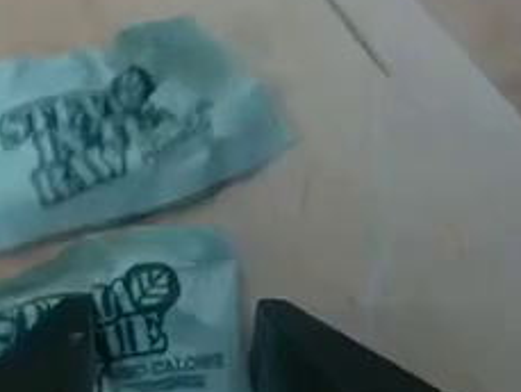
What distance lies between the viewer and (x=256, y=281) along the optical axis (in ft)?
0.375

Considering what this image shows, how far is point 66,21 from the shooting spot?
0.418 ft

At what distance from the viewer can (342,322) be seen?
0.113 meters

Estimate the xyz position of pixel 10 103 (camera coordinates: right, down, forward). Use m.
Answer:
(-0.042, -0.015, 0.118)

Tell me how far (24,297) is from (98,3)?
2.13 inches

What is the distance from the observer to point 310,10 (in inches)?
4.99

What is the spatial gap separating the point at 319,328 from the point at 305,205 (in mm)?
25

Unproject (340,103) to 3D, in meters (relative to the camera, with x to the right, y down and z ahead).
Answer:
(0.012, -0.015, 0.122)

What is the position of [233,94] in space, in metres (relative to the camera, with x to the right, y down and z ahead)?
(-0.005, -0.016, 0.119)

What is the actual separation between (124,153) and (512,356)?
0.207ft

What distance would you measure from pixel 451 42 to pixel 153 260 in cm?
5.9

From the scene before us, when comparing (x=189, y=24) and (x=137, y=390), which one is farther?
(x=189, y=24)

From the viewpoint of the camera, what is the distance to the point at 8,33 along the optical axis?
12.7 cm

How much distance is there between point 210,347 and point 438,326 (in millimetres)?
33

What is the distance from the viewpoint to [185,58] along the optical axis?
0.120 meters

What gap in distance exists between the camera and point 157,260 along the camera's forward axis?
0.349 feet

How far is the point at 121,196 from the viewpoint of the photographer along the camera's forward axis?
114 millimetres

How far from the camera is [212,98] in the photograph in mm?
118

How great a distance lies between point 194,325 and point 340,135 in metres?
0.039
